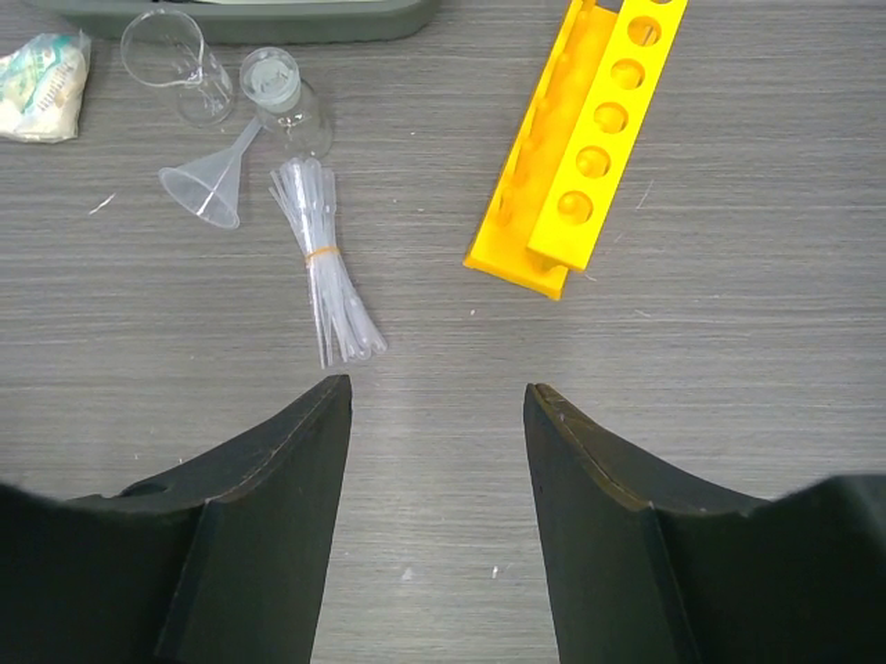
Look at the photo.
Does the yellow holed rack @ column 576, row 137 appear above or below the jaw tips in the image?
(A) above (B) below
A
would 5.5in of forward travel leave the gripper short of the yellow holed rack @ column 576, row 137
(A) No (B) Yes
B
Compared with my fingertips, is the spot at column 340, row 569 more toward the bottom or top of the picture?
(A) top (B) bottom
B
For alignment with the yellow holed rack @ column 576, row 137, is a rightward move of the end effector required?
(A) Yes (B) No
A
